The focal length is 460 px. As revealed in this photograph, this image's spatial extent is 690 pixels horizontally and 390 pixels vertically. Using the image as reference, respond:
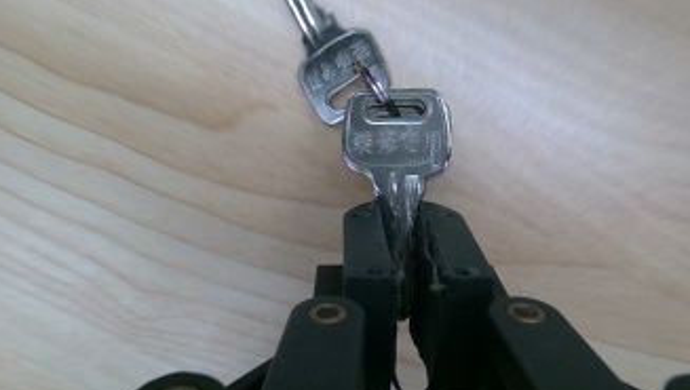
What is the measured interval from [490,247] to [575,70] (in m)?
0.06

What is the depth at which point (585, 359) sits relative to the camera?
61 mm

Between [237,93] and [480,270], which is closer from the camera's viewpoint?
[480,270]

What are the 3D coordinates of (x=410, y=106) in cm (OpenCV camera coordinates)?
(1.5, -2.0, 10.3)

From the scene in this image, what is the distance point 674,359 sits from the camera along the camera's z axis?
0.443ft

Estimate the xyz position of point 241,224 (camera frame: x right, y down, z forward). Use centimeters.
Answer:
(-3.0, 0.9, 13.5)

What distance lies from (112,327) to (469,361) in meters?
0.11

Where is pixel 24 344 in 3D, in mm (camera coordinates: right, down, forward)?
(-99, 47, 143)

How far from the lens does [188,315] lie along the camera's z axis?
5.49 inches

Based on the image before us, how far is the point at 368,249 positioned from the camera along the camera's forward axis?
0.09 m

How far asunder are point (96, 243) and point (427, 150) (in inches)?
4.02

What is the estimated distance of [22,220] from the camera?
0.14 m

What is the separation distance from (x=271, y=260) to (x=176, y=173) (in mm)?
37

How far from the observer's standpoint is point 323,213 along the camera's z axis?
134 mm

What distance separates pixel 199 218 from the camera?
13.6cm

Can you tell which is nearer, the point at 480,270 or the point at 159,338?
the point at 480,270

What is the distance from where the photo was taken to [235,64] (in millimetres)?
130

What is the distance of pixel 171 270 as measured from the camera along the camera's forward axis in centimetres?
13.8

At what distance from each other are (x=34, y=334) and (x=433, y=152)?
133 millimetres

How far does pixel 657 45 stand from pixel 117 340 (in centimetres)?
17.9

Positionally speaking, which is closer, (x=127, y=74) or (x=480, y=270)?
(x=480, y=270)
